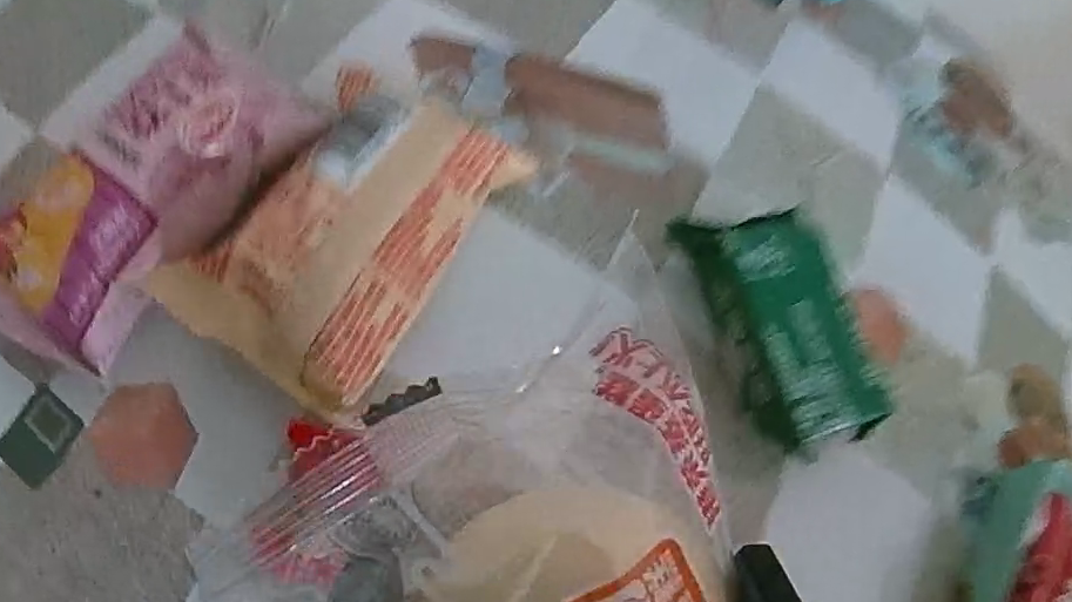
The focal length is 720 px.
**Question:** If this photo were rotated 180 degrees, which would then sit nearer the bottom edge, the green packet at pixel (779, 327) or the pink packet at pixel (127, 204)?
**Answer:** the pink packet

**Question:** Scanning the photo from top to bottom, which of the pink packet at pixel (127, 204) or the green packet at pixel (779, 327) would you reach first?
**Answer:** the pink packet

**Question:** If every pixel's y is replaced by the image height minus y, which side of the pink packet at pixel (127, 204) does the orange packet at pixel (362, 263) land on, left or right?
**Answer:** right

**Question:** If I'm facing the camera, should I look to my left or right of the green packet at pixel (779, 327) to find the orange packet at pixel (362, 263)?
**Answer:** right

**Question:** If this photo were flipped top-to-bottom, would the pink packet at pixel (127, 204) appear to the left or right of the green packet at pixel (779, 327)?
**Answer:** left

